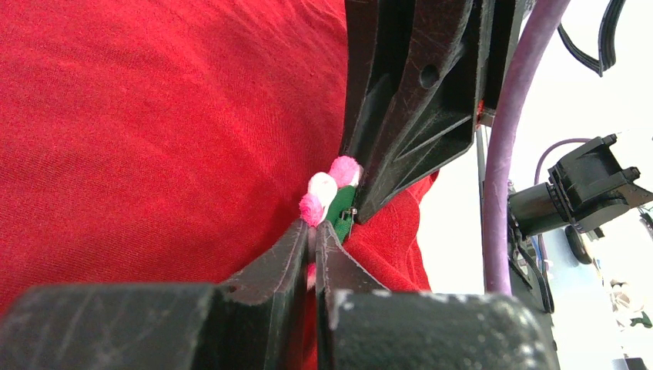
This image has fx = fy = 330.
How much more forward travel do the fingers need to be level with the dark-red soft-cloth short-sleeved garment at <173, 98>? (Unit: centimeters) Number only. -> 4.9
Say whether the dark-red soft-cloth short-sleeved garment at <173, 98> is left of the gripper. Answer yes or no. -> yes
